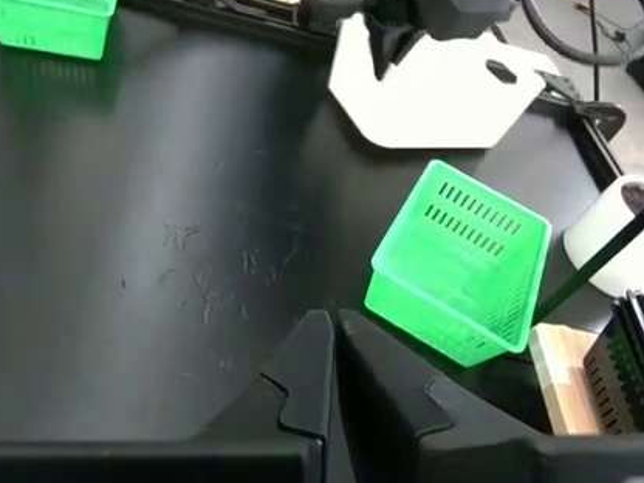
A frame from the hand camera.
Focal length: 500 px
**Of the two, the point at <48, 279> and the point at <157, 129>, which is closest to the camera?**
point at <48, 279>

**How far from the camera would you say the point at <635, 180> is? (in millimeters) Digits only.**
482

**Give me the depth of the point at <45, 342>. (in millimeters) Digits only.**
289

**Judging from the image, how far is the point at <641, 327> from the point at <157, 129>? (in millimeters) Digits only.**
390

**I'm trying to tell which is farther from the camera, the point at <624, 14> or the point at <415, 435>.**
point at <624, 14>

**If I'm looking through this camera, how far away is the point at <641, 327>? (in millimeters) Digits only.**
292

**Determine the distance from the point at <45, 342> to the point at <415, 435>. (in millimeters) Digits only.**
291

